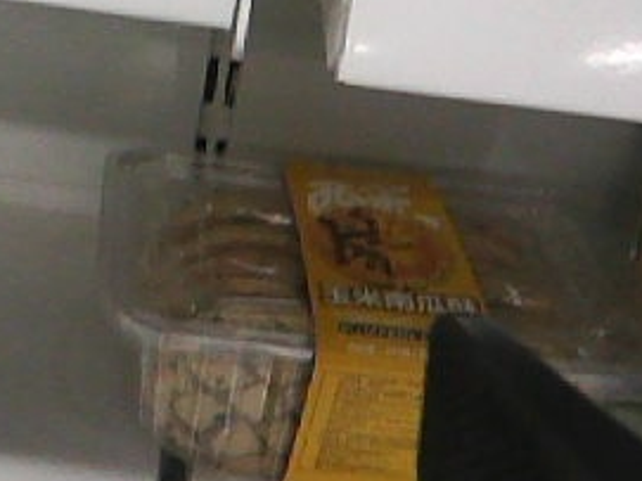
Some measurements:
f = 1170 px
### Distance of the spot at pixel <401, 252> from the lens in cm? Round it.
52 centimeters

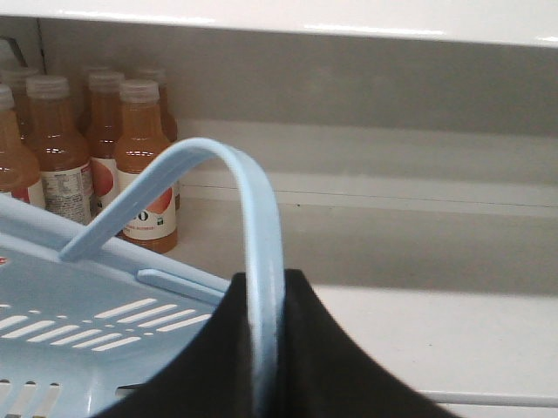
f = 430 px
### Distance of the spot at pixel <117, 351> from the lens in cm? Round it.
28 centimeters

